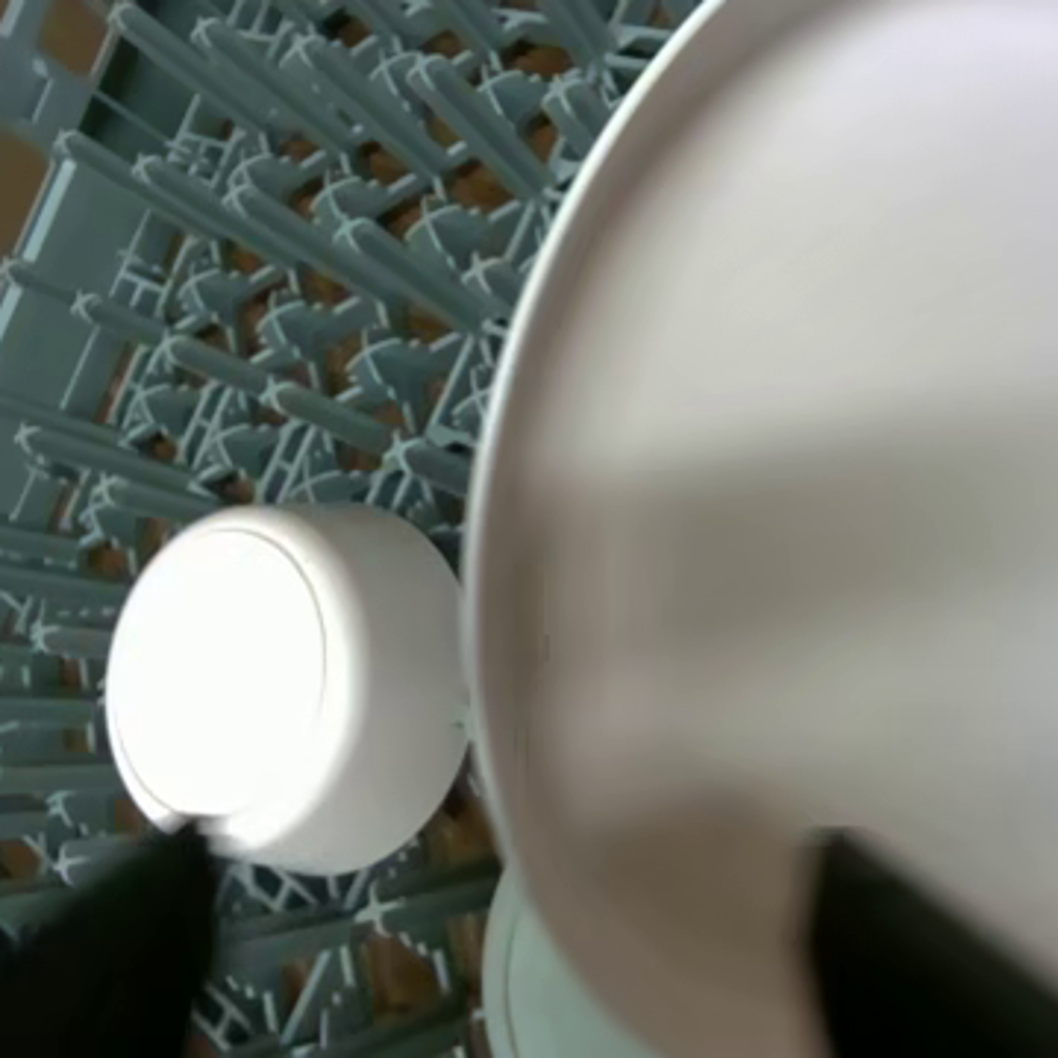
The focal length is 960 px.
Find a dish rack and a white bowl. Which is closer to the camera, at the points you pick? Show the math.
Dish rack: at (301, 157), depth: about 42.9 cm
White bowl: at (283, 692), depth: about 25.8 cm
Comparison: 25.8 < 42.9
Answer: white bowl
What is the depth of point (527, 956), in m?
0.21
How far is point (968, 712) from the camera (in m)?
0.17
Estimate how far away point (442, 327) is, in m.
0.37
